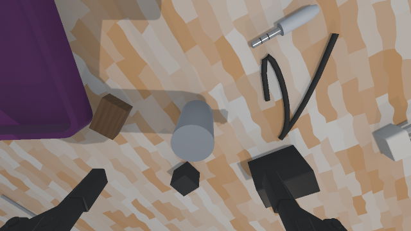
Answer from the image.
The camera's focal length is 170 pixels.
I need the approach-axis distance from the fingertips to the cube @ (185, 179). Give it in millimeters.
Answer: That'd be 76 millimeters.
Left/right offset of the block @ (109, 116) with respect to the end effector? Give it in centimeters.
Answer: 9.5 centimeters left to line up with the block @ (109, 116).
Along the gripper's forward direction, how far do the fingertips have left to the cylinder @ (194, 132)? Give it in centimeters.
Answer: 3.7 centimeters in the pointing direction.
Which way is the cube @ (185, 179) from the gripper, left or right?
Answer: The answer is left.
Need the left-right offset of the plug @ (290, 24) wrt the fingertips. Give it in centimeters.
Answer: Estimate: 9.3 centimeters right.
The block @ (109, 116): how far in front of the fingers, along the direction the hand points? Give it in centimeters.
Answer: Looks like 8.9 centimeters.
